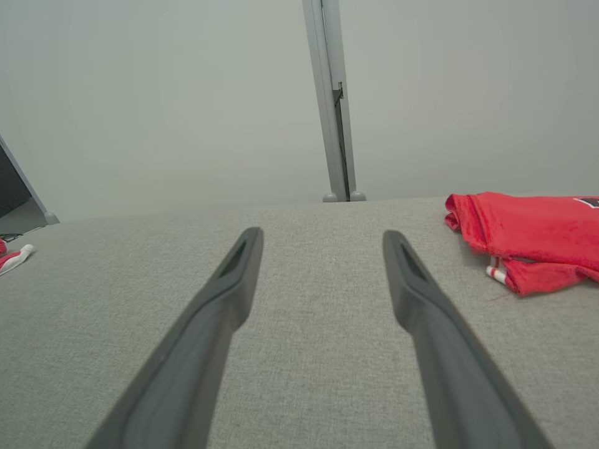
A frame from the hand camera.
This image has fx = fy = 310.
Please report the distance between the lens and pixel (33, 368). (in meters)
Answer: Estimated at 0.288 m.
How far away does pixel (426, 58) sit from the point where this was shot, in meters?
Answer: It's about 0.571 m away.
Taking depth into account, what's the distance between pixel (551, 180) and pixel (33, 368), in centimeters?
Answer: Approximately 89.9 cm.
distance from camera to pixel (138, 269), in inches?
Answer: It's roughly 15.6 in from the lens.
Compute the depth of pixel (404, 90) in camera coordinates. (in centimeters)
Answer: The depth is 61.2 cm.
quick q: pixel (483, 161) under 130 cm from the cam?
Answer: yes
